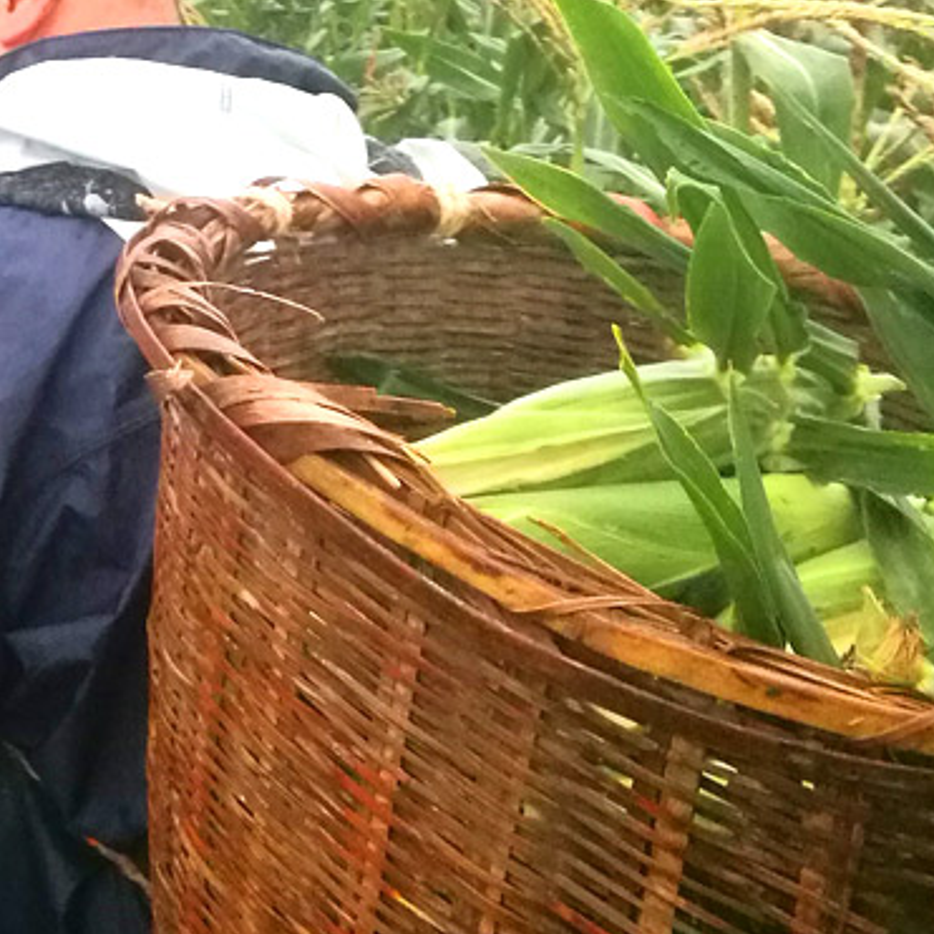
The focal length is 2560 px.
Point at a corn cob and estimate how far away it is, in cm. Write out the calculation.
Position in the image: (670, 524)
Opposite edges: (479, 509), (857, 524)
Size in the image = √((857 − 479)² + (524 − 509)²) = 378 px
Physical size ≈ 16.9 cm
Depth = focal length × physical size ÷ size in the image = 2560 × 16.9 ÷ 378 = 114.5 cm
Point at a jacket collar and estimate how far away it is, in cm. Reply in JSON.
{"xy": [99, 44], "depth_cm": 149.0}
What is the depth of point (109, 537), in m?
1.397
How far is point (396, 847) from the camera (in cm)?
108.2
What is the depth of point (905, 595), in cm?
109.6
